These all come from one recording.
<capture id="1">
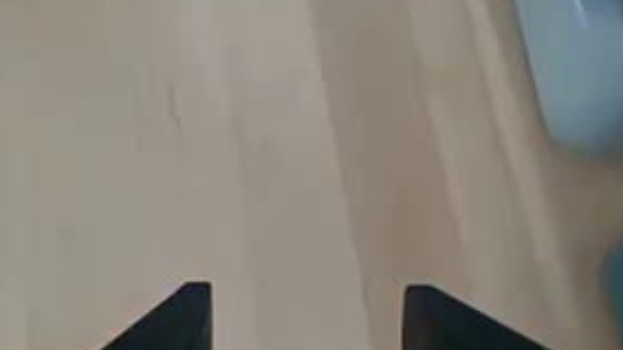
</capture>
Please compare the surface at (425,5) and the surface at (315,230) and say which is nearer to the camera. The surface at (315,230).
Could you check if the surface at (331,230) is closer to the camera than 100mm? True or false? False.
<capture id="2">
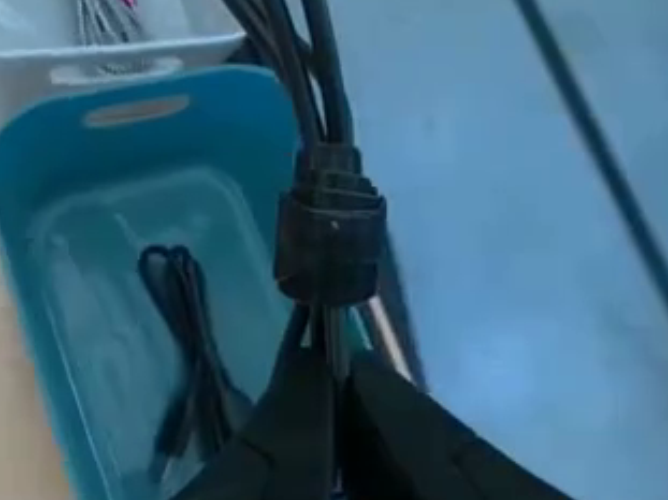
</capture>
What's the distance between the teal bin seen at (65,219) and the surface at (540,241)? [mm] 1392mm.
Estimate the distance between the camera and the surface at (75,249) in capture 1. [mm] 294mm.
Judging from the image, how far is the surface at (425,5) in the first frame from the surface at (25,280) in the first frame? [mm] 240mm.
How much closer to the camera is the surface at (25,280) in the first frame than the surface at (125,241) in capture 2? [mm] 50mm.
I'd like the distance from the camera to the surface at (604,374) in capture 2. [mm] 1552mm.
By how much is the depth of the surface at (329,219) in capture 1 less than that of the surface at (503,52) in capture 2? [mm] 1404mm.
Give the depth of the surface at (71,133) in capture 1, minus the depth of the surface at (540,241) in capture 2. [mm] -1273mm.
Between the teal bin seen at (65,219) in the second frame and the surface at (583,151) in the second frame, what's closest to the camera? The teal bin seen at (65,219) in the second frame.
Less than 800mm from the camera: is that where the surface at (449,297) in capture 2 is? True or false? False.
